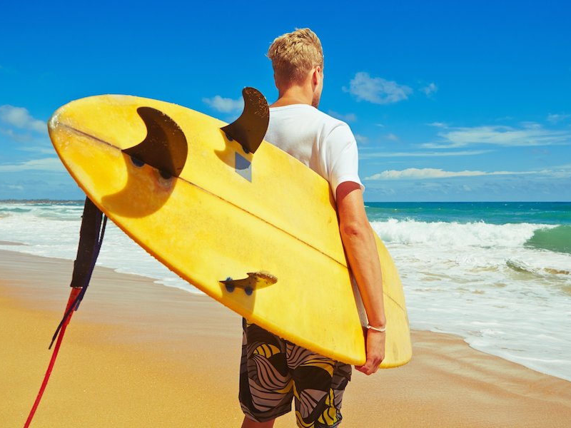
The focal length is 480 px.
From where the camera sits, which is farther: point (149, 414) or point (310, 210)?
point (149, 414)

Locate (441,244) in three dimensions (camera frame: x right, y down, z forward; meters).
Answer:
(4.89, 0.95, 14.94)

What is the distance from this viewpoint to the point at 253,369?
1672 mm

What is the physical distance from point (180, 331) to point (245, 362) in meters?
2.63

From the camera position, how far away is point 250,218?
1582mm

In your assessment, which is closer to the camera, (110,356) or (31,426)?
(31,426)

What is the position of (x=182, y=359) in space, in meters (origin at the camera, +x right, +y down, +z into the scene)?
(-0.74, 1.05, 3.46)

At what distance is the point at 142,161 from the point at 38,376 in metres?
2.27

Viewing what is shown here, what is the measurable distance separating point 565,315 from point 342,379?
4.84 metres

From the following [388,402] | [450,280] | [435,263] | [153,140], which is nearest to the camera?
[153,140]

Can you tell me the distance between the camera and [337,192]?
1.57m

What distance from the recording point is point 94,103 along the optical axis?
1.42 metres

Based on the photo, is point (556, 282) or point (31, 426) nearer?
point (31, 426)

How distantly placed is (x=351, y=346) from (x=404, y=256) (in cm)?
950

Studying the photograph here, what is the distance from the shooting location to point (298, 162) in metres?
1.68

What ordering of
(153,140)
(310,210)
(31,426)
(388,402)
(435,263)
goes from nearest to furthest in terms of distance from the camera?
(153,140), (310,210), (31,426), (388,402), (435,263)

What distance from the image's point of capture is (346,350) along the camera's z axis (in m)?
1.54

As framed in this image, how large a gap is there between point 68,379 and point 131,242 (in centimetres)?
943

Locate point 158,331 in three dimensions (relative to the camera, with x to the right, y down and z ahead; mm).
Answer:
(-1095, 1015, 4145)

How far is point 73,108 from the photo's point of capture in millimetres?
1347

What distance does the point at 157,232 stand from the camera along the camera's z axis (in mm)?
1360

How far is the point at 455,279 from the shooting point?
7.62 metres

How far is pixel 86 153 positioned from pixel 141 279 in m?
5.83
